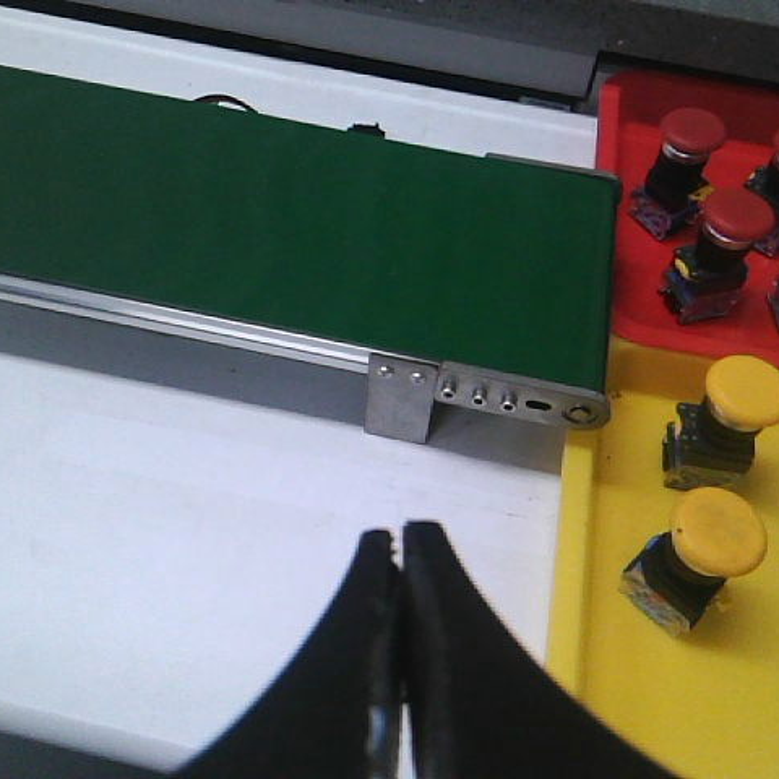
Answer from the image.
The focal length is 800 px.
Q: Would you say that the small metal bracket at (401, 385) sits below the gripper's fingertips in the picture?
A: No.
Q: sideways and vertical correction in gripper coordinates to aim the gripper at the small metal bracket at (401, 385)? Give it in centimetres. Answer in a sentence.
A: You'd move 0.1 cm to the left and 7.1 cm down.
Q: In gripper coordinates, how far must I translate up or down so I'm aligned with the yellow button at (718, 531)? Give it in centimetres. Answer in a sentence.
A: The up/down offset of the yellow button at (718, 531) from the tool axis, in the gripper frame, is 10.2 cm down.
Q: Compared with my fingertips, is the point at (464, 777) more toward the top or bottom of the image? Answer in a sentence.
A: The point at (464, 777) is nearer the bottom of the image than the fingertips.
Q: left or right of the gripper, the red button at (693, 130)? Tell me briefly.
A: right
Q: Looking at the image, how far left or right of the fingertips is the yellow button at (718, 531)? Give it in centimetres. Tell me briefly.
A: About 12.5 cm to the right, I think.
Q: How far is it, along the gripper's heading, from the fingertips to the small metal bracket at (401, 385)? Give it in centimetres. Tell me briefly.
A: 26.0 cm more.
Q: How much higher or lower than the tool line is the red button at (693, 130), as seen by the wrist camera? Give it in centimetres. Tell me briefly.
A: 3.7 cm up.
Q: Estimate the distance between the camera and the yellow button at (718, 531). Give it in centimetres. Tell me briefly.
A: 32.1 cm from the camera.
